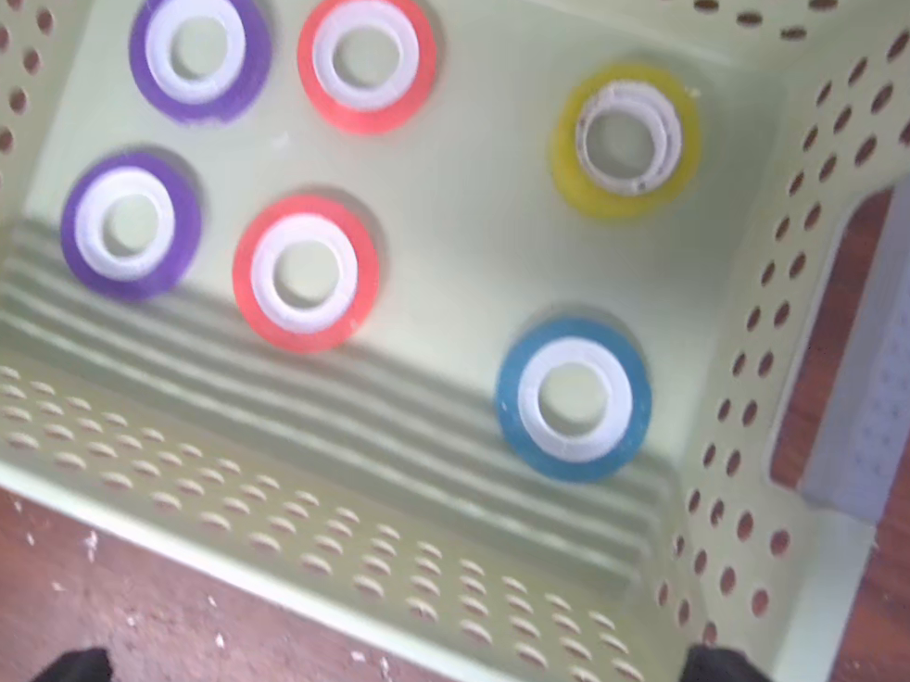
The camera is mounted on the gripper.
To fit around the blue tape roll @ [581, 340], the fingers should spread 0.055 m.
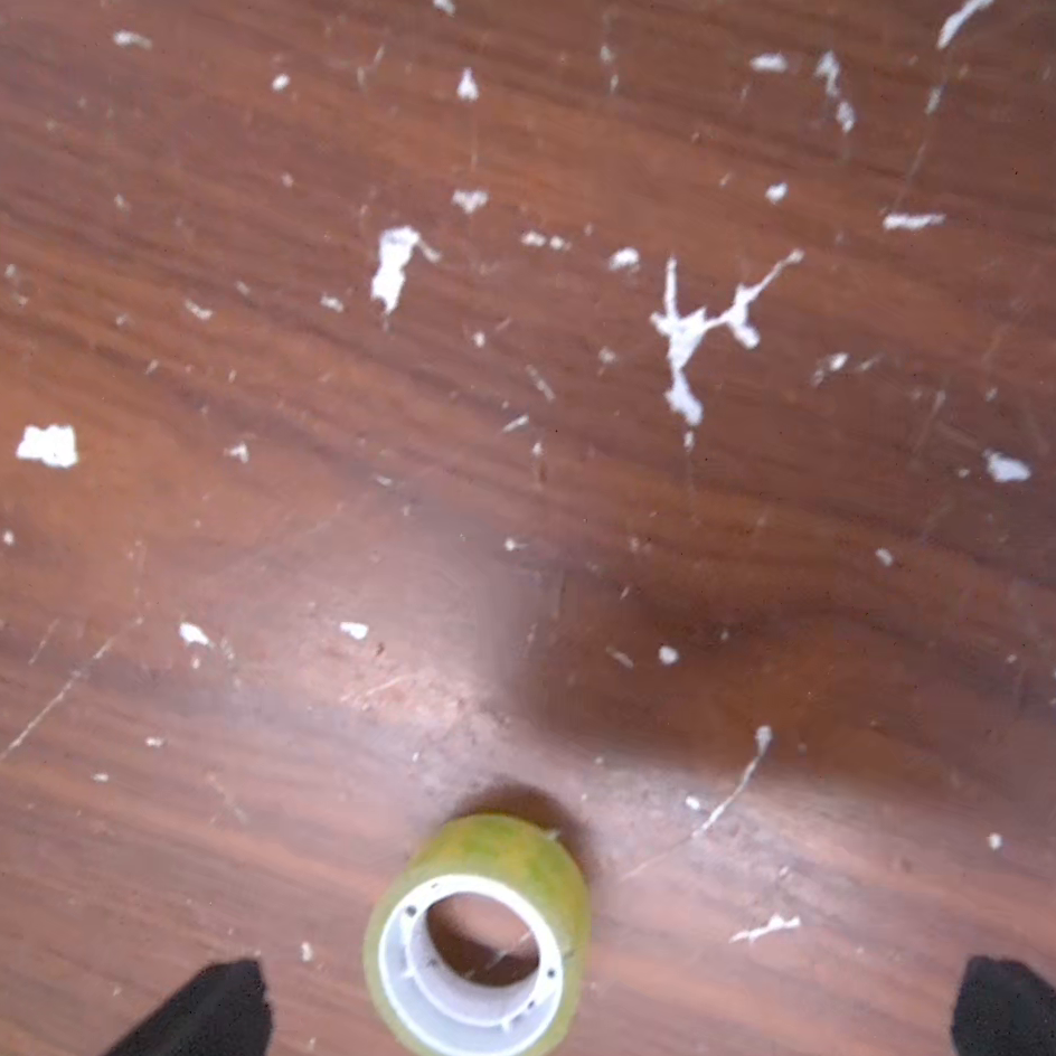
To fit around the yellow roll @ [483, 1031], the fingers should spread 0.041 m.
